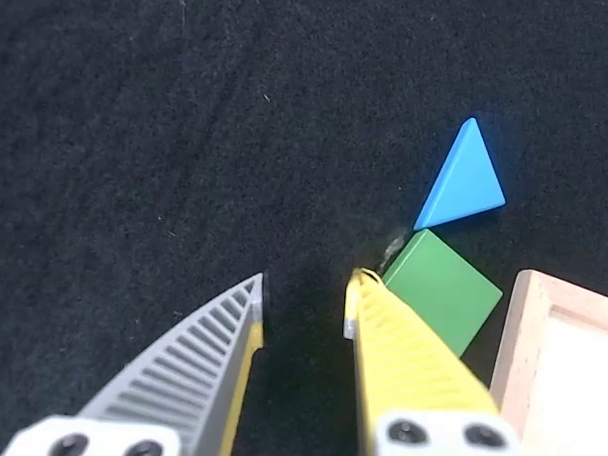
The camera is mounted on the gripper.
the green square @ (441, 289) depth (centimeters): 15.0
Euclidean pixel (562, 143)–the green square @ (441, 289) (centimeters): 7.7
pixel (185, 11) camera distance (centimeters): 15.8
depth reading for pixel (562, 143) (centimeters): 17.3
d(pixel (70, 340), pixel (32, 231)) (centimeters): 3.6
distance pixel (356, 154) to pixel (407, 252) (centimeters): 3.9
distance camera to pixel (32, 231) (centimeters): 14.0
